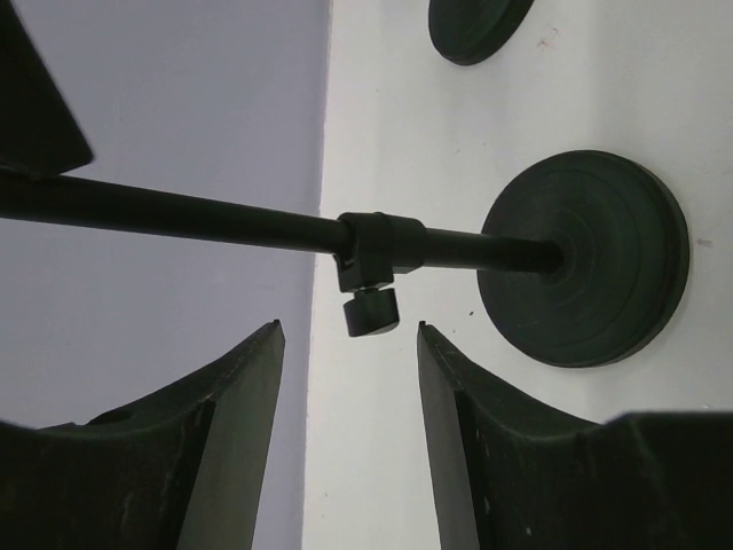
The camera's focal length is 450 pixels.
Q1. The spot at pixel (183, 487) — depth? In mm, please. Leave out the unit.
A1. 68

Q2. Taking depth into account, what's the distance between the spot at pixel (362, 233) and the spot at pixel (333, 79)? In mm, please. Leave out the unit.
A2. 468

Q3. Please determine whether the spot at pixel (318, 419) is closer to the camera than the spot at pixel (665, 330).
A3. no

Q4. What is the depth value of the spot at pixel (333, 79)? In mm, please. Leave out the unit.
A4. 559

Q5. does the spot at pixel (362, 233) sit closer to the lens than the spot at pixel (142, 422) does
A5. no

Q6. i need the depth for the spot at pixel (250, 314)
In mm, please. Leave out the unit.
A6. 558

